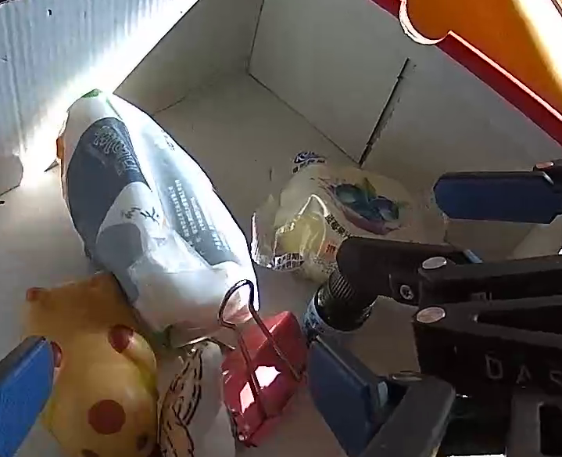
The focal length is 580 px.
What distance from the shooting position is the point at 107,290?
0.680 ft

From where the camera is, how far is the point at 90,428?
0.180 meters

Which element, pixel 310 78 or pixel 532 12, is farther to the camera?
pixel 532 12

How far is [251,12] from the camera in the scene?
1.097ft

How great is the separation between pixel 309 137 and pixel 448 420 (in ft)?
0.910

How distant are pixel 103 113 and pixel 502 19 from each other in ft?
1.585

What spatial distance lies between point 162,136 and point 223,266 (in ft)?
0.266

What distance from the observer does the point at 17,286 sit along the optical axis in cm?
25.0

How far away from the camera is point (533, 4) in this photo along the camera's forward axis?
569 mm

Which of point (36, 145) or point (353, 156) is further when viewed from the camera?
point (353, 156)

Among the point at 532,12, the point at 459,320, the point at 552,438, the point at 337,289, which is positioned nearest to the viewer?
the point at 552,438

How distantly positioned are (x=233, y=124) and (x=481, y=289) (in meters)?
0.233

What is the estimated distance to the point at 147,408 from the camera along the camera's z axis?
0.193 meters

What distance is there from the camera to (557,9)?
0.599 metres

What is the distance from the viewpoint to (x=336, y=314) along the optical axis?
0.780 ft

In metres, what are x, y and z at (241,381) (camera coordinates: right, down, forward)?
(-0.015, 0.061, 0.228)

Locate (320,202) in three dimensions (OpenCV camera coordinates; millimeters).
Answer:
(18, -12, 262)

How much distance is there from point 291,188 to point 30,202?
0.131 metres

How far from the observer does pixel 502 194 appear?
0.667ft

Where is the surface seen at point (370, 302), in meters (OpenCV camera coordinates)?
(0.036, 0.029, 0.227)

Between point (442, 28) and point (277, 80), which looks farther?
point (442, 28)

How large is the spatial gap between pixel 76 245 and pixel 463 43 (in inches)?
8.31

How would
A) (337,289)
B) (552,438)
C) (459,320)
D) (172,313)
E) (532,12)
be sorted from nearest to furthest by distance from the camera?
(552,438) < (459,320) < (172,313) < (337,289) < (532,12)
